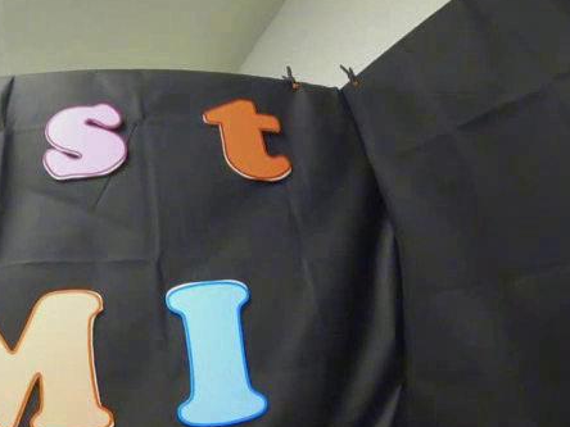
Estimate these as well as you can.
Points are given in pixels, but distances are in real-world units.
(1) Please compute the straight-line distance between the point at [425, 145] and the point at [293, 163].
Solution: 34.5 cm.
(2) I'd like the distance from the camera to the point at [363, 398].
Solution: 78.7 cm.
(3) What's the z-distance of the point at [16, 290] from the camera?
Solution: 60.9 cm.
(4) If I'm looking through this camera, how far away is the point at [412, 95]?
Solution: 101.7 cm.
